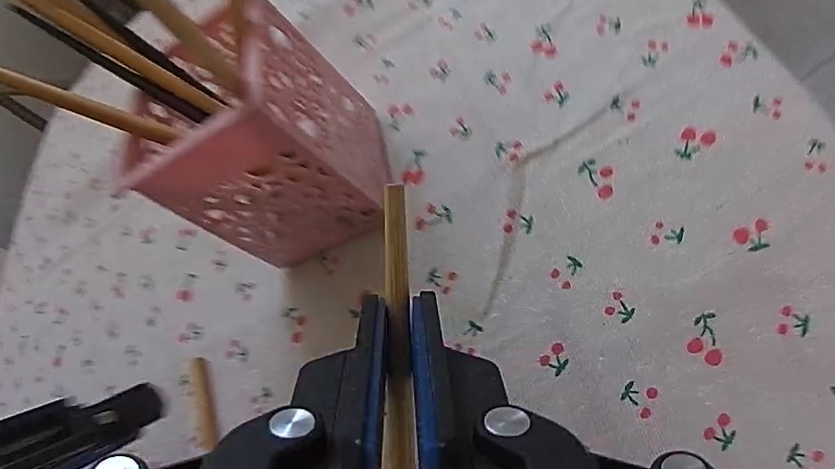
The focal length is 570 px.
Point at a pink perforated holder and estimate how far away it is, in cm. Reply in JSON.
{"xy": [283, 171], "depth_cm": 21.4}
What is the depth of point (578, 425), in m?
0.17
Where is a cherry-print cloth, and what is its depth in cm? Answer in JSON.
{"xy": [645, 221], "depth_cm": 19.7}
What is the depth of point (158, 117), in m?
0.23
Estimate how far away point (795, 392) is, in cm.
14.1
